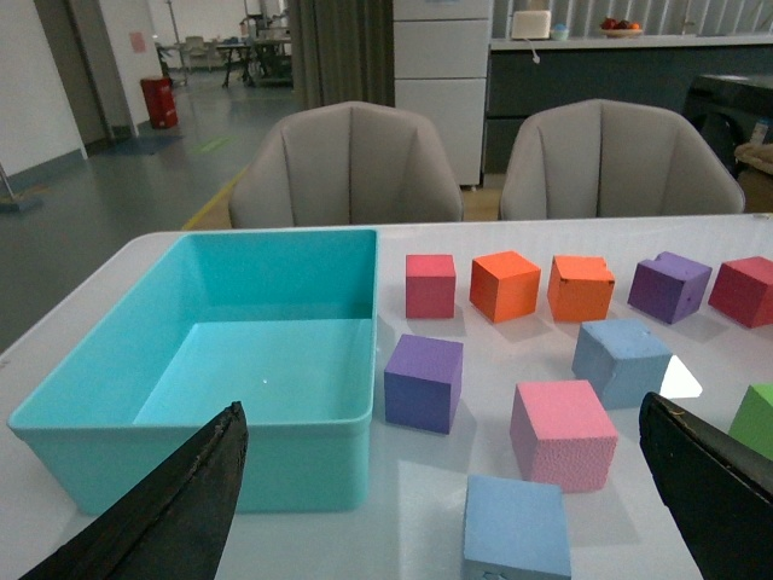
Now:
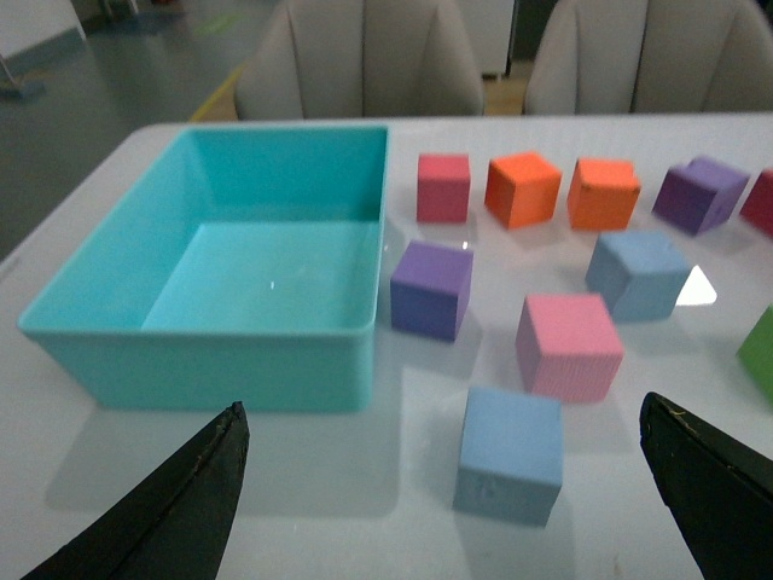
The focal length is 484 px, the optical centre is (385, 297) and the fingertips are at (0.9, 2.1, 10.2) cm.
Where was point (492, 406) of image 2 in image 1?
[492, 494]
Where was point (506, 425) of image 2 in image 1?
[509, 514]
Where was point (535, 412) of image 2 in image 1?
[537, 500]
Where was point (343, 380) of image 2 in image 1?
[340, 473]
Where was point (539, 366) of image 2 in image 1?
[536, 453]
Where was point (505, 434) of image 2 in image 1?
[508, 523]
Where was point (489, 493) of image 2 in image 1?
out of view
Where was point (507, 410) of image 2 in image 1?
[509, 498]
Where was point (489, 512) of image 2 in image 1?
out of view
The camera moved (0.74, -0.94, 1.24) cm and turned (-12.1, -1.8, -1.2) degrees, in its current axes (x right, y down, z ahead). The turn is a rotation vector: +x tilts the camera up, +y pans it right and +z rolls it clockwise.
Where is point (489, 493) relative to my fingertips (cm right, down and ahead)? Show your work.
Match in image 1: out of view, so can't triangulate
Estimated depth: about 28.8 cm
Right of the camera = (x - centre x) * depth / focal length = (489 - 385) * 28.8 / 484 = 6.2 cm
Down from the camera = (y - centre y) * depth / focal length = (493 - 297) * 28.8 / 484 = 11.7 cm
Offset = (right, down, depth) - fingertips = (6.2, 11.7, 28.8) - (0.9, 2.1, 10.2) = (5.3, 9.6, 18.6) cm
If I closed now, would that point be between the fingertips? no
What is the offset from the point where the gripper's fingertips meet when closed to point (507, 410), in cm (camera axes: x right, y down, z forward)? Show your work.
Match in image 1: (509, 498)
Lens distortion: small, but the shift is too small to rely on once the turn is undone
Estimated depth: about 30.0 cm
Right of the camera = (x - centre x) * depth / focal length = (507 - 385) * 30.0 / 484 = 7.6 cm
Down from the camera = (y - centre y) * depth / focal length = (410 - 297) * 30.0 / 484 = 7.0 cm
Offset = (right, down, depth) - fingertips = (7.6, 7.0, 30.0) - (0.9, 2.1, 10.2) = (6.7, 4.9, 19.8) cm
If I closed now, would that point be between the fingertips? no
